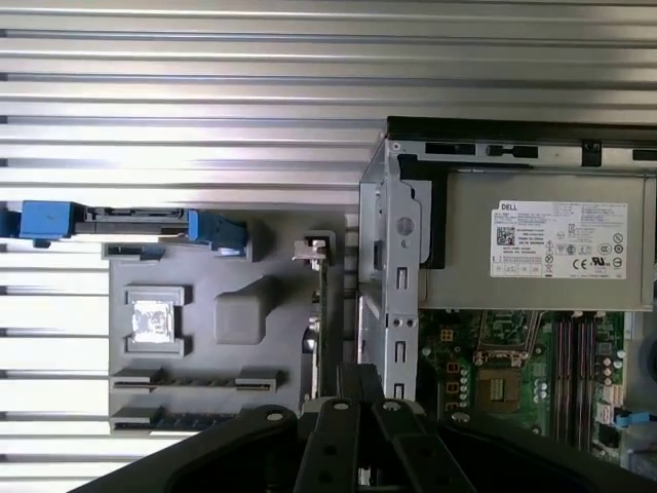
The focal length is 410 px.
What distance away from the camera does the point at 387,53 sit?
1.237 feet

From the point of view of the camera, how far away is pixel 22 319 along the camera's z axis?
37.8 cm

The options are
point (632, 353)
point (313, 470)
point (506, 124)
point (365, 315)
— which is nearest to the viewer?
point (313, 470)

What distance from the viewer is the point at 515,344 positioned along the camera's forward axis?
362mm

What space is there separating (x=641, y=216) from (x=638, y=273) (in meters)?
0.03

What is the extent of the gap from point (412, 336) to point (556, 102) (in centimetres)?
30.4

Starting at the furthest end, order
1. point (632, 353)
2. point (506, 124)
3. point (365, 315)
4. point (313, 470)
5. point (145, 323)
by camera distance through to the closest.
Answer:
point (632, 353), point (145, 323), point (365, 315), point (506, 124), point (313, 470)

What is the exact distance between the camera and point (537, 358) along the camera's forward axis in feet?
1.21

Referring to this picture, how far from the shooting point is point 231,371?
37.1 cm

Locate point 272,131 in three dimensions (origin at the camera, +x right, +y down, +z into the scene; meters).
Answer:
(-0.053, -0.111, 0.377)

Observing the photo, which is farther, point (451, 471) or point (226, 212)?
point (226, 212)

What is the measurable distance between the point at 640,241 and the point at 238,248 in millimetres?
263

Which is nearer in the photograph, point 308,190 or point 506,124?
point 506,124

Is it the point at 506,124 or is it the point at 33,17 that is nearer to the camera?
the point at 506,124

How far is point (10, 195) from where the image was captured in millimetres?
376

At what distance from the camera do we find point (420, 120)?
20.9 cm

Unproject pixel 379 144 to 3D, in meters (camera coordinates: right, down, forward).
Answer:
(0.029, -0.062, 0.237)

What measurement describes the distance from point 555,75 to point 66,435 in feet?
1.88

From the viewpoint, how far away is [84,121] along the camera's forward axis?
0.38 metres

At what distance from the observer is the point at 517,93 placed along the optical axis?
37.8 centimetres

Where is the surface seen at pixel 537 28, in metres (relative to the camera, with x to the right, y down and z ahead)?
(0.196, -0.210, 0.378)

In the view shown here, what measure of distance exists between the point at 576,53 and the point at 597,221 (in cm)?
24.3

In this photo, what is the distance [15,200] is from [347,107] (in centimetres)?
32.3
